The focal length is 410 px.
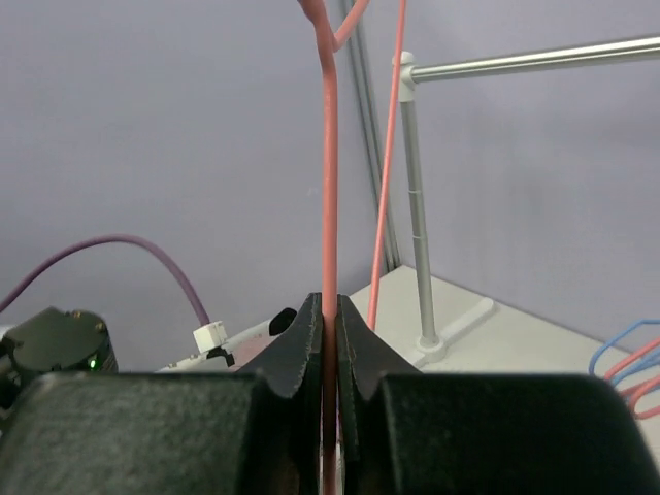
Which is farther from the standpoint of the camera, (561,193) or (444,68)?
(561,193)

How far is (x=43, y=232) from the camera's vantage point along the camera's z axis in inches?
25.92

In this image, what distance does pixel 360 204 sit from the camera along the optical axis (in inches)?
40.27

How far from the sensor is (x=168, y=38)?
2.251 ft

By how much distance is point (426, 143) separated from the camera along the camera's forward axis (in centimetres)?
85.8

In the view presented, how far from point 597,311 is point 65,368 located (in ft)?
2.55

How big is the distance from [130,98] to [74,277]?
1.067 feet

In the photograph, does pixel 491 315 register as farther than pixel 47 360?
Yes

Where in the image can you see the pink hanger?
[330, 155]

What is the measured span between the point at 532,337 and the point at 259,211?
23.75 inches

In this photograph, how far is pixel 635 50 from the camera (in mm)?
327

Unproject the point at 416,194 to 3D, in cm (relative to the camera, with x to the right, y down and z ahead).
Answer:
(12.7, -9.0, 62.8)

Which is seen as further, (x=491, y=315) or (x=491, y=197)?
(x=491, y=315)

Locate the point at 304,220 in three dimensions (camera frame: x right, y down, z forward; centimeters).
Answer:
(-6.8, -7.4, 94.1)

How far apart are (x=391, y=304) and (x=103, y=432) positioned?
0.94 metres

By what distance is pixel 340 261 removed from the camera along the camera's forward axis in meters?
1.04

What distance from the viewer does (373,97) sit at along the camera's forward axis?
928 millimetres

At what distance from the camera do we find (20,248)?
64.6 centimetres
